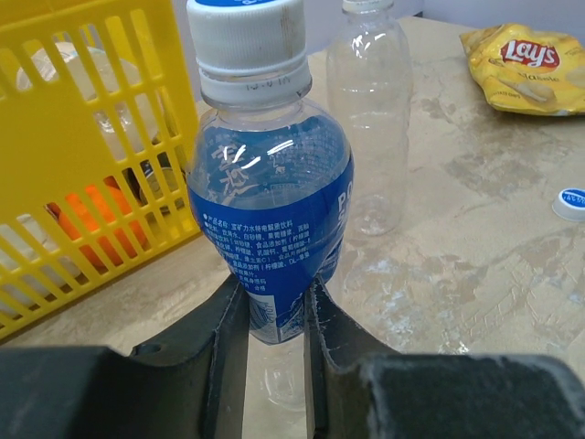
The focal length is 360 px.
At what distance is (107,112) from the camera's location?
24.4 centimetres

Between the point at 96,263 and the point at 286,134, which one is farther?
the point at 96,263

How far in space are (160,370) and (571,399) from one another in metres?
0.04

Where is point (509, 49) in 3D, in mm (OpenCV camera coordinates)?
(297, -242, 494)

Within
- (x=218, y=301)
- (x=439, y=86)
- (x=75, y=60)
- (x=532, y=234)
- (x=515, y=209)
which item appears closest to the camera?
(x=218, y=301)

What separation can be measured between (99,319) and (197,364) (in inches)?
11.96

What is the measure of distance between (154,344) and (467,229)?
0.31 meters

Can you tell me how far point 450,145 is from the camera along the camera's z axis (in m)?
0.42

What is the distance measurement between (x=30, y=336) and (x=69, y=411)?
1.197ft

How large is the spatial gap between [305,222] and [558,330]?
9.81 inches

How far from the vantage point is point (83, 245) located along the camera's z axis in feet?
0.96

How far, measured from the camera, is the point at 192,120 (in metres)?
0.29

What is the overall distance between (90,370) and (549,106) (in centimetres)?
51.9

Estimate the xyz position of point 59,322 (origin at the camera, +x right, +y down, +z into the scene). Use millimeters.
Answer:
(-216, 91, 319)

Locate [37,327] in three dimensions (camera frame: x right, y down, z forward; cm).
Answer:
(-23.5, 9.5, 31.8)

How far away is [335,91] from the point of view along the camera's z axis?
0.26m

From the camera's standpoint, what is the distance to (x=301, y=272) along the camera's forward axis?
11.3cm

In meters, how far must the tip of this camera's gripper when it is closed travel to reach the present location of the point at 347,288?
0.17

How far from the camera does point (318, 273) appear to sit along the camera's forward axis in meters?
0.12

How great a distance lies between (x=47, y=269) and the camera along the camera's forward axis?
0.29 m

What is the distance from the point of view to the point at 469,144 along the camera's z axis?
1.372ft

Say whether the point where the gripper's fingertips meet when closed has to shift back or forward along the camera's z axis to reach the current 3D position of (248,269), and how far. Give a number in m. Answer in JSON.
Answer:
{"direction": "back", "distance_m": 0.037}

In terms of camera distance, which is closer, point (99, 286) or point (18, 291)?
point (18, 291)

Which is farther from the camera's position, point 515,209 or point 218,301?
point 515,209

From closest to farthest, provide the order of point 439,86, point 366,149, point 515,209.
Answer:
point 366,149, point 515,209, point 439,86

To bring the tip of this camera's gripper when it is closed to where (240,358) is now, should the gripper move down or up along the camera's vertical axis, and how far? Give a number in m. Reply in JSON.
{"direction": "down", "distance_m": 0.017}

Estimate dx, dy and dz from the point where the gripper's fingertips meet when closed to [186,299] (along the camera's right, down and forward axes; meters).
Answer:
(-0.092, 0.045, 0.170)
